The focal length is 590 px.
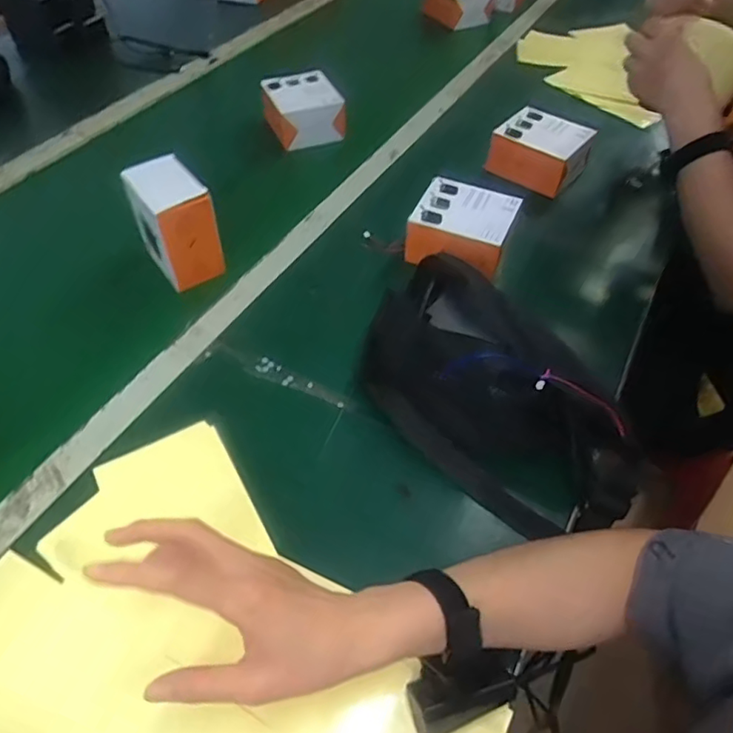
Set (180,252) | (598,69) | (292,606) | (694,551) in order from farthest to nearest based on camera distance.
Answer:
(598,69)
(180,252)
(694,551)
(292,606)

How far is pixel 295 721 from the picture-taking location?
16.37 inches

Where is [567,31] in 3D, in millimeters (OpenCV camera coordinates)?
(411, -686, 1176)

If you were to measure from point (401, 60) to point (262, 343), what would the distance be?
36.65 inches

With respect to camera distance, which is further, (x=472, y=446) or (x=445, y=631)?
(x=472, y=446)

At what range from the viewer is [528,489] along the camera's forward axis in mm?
520

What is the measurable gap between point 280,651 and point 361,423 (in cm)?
24.9

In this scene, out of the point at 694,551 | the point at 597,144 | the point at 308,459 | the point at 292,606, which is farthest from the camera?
the point at 597,144

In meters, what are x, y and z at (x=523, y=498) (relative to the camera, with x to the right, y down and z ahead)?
(0.139, 0.117, 0.522)

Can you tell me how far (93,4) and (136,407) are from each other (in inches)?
35.35

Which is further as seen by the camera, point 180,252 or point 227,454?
point 180,252

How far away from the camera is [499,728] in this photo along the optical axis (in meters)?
0.413

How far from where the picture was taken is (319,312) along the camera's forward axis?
676 millimetres

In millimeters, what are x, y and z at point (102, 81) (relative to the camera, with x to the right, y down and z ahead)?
(-505, -545, 1107)

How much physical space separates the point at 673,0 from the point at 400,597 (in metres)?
0.708

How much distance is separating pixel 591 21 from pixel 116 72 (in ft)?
3.210

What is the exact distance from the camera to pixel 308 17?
1290 mm

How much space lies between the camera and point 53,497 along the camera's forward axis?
1.707 ft

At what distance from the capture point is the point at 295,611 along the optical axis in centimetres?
36.0

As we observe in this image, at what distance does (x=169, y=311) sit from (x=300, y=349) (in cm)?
47.7

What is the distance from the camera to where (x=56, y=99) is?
1.121 m

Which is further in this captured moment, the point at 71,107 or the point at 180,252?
the point at 71,107

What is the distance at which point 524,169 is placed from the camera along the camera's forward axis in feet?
2.658
